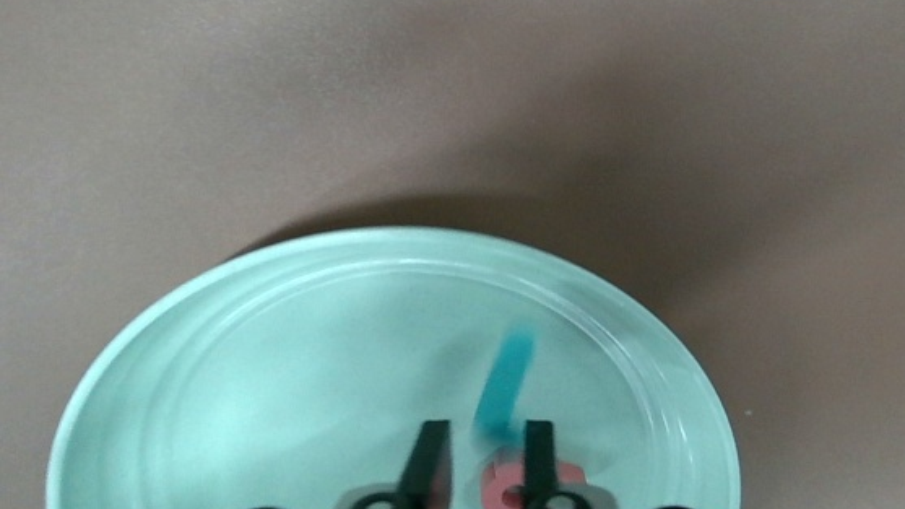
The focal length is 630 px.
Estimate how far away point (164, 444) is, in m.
0.186
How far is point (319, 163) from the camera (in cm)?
17.2
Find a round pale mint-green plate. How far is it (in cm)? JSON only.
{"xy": [280, 382], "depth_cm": 18.8}
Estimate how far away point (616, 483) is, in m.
0.207
